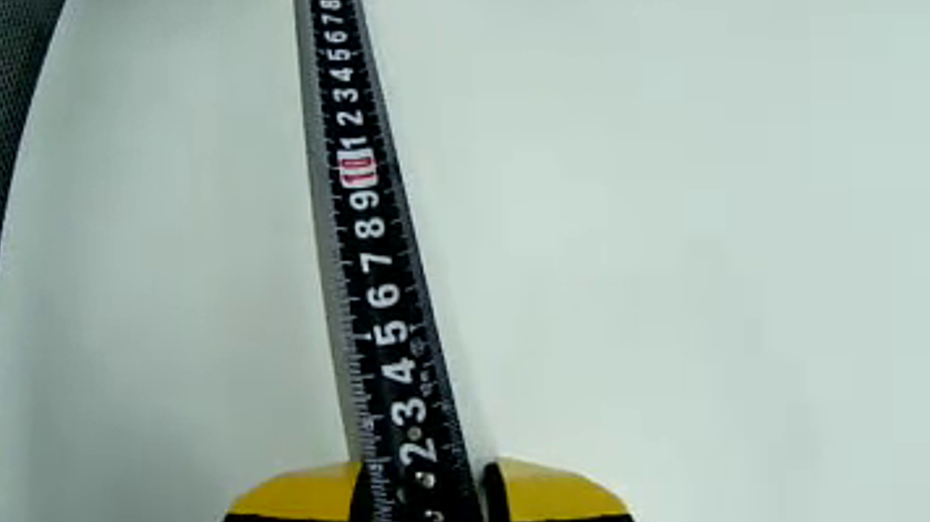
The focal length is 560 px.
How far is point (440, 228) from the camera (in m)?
0.160
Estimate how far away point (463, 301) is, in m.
0.149
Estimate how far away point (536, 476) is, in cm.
9.5
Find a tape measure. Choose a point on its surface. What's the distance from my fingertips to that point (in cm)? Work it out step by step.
Where the fingertips would meet: at (428, 457), depth ≈ 12.5 cm
Tape measure: at (387, 358), depth ≈ 13.0 cm
Ahead = object depth - fingertip depth = 13.0 - 12.5 = 0.5 cm
Right of the fingertips ≈ -1.0 cm
Down from the fingertips ≈ -2.4 cm
Distance = √(ahead² + right² + down²) = √(0.5² + (-1.0)² + (-2.4)²) = 2.6 cm
